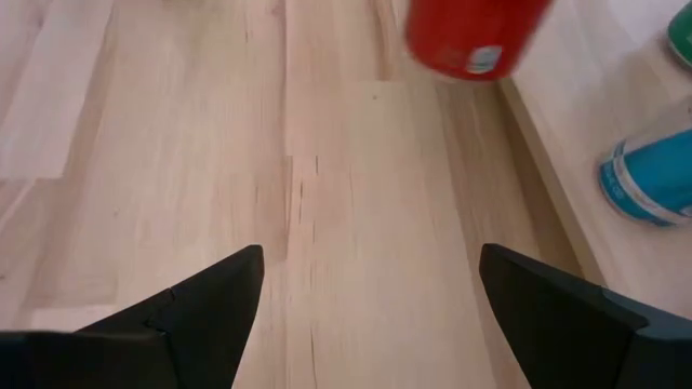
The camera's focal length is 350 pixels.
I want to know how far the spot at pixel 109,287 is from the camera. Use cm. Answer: 19.1 cm
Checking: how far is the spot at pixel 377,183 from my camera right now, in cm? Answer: 23.2 cm
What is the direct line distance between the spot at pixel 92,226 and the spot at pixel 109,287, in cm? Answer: 4.0 cm
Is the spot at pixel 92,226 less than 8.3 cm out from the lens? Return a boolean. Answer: false
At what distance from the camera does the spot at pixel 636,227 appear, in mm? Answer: 182 mm
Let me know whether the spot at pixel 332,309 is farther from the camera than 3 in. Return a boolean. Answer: true
